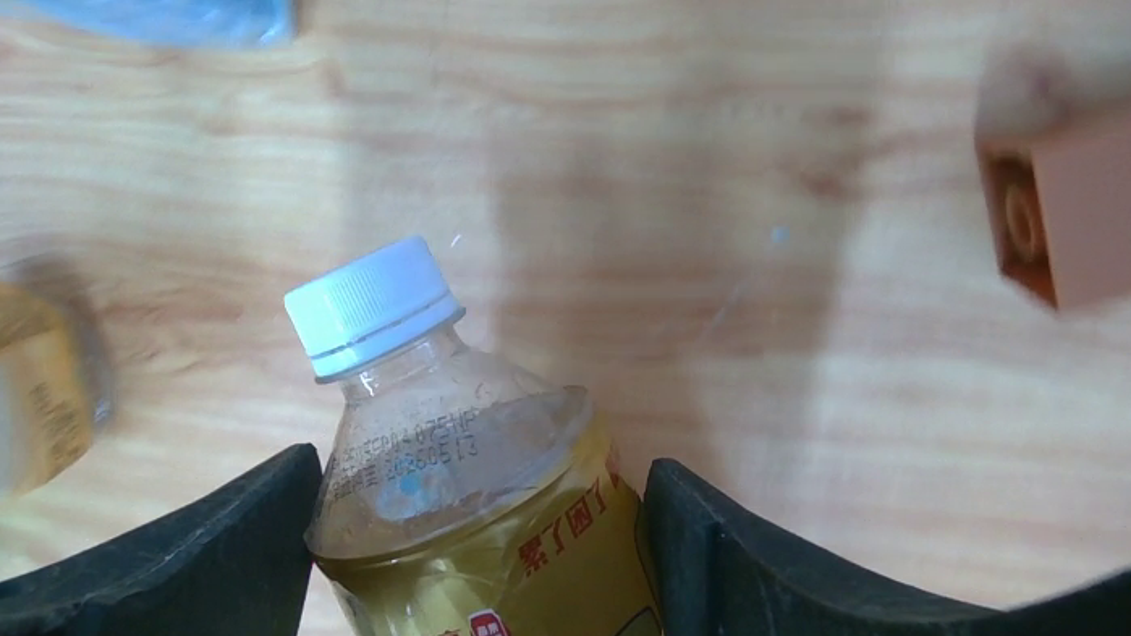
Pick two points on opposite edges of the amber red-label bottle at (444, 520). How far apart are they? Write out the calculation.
True size ≈ 6.1 cm
Edges: (307, 545), (629, 488)
Size in the image = sqrt((629 - 307)^2 + (545 - 488)^2) = 327 px
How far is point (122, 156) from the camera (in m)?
0.206
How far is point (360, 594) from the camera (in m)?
0.123
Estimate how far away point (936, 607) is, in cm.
6.9
